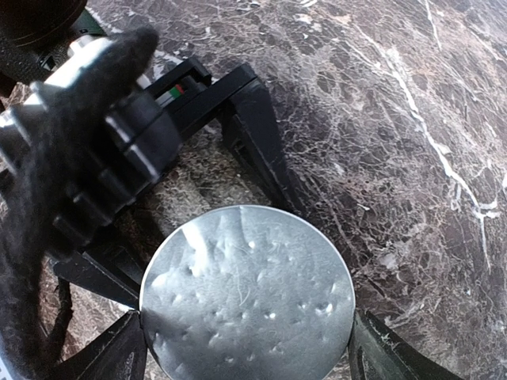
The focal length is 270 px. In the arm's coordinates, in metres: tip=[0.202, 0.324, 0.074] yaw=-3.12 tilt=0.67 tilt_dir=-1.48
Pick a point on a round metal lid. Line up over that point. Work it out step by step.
Round metal lid: at (247, 290)
Going straight down, the gripper lands at: (247, 328)
Offset right in the image ≈ 0.000 m
Offset up in the image ≈ 0.015 m
Image right, in the arm's axes = (cos(yaw), sin(yaw)) = (cos(-3.12), sin(-3.12)) = (-1.000, -0.022)
Image up, in the arm's axes = (-sin(yaw), cos(yaw)) = (0.022, -1.000)
Move = offset right * image right + offset up * image up = 0.000 * (-1.000, -0.022) + 0.015 * (0.022, -1.000) = (0.000, -0.015) m
Target = tip + move = (0.202, 0.324) + (0.000, -0.015) = (0.202, 0.309) m
Length of the move = sqrt(0.000^2 + (-0.015)^2) = 0.015 m
Lined up to begin with (within 0.02 m)? 0.015 < 0.02, so yes
